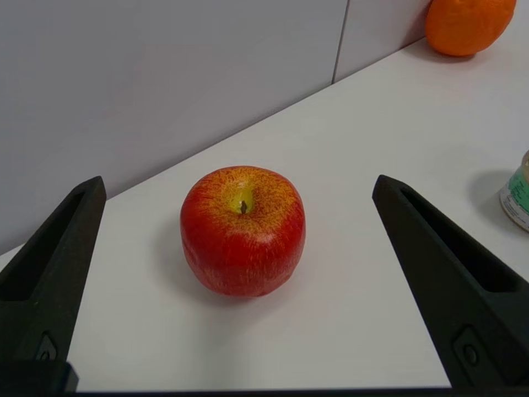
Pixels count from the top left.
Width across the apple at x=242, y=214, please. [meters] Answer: 0.072 m
